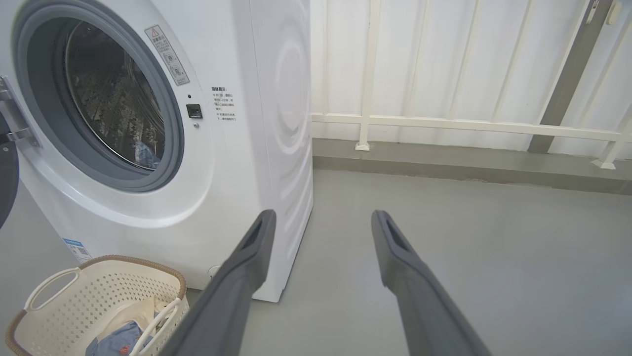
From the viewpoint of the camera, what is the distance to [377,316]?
1.809 ft

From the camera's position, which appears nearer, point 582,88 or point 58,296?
point 58,296

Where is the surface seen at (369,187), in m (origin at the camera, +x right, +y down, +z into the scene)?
(0.231, 0.039, 1.045)

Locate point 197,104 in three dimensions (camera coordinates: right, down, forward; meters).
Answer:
(-0.173, -0.109, 0.358)

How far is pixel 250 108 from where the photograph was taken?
1.109 ft

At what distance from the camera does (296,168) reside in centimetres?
60.7

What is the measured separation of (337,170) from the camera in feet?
3.890

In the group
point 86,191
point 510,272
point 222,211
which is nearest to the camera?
point 222,211

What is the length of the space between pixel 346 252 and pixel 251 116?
1.698ft

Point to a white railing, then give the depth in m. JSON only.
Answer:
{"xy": [469, 123], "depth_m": 1.032}

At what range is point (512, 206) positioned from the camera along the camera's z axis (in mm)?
902

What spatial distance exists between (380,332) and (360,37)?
104.5cm

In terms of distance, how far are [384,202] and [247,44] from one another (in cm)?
76.9

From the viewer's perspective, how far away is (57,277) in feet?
1.522

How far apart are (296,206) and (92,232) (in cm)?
47.4

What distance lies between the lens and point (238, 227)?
1.473 ft

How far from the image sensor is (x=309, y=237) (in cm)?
78.3

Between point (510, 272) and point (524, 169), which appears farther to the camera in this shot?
point (524, 169)
